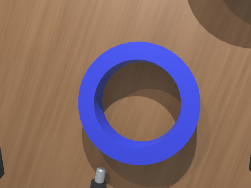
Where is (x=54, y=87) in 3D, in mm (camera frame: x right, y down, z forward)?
(-74, -7, 245)

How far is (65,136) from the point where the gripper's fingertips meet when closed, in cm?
15.6

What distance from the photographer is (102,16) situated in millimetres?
231

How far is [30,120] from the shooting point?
0.826ft

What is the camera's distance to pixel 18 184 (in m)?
0.257

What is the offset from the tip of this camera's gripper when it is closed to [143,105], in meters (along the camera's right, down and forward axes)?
(0.017, -0.014, 0.123)

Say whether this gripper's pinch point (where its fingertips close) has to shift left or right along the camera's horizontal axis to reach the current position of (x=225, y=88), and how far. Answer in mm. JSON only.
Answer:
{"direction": "right", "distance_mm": 88}

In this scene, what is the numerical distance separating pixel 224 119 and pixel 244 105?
2.0 centimetres

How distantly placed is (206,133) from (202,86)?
43mm

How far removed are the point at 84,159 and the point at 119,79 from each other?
3.50 inches

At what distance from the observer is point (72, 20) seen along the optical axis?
0.781ft

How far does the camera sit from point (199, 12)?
212 millimetres

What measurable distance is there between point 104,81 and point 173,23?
8.3cm

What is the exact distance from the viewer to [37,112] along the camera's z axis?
9.83 inches

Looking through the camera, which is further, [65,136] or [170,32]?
[65,136]

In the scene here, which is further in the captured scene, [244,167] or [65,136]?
[65,136]

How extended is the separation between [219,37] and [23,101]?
20.6cm

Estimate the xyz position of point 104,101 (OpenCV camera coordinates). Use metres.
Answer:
(-0.021, 0.007, 0.233)

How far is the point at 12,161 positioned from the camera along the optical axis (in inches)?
10.16

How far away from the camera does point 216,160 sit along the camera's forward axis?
0.212 m

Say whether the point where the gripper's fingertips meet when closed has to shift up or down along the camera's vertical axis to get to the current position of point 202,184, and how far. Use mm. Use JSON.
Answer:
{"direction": "down", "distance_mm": 57}

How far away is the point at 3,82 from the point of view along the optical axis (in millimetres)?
257

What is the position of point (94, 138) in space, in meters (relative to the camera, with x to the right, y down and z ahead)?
(-0.028, 0.040, 0.211)

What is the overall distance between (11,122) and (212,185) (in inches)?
8.44

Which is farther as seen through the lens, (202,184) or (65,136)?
(65,136)
